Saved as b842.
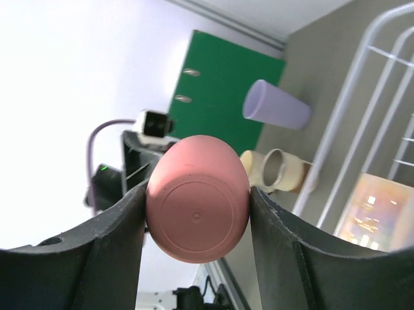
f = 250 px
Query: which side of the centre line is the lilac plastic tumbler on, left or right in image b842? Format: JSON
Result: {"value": "right"}
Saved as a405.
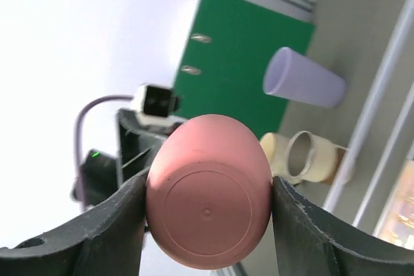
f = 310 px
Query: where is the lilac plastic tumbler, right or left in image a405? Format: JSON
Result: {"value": "right"}
